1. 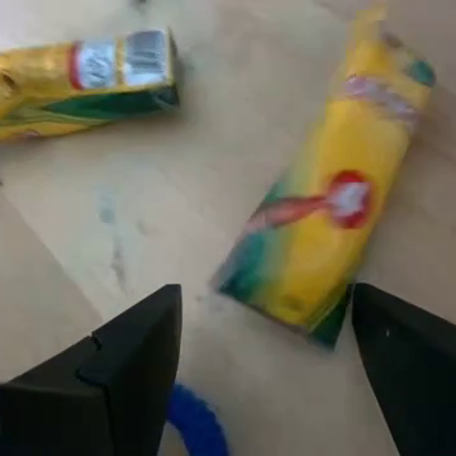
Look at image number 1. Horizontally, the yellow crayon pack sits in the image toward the left.
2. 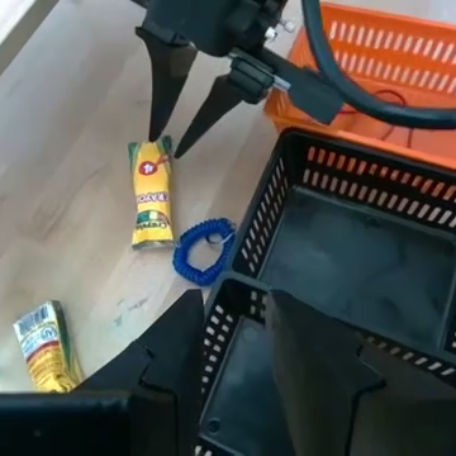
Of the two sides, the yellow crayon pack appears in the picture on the left.
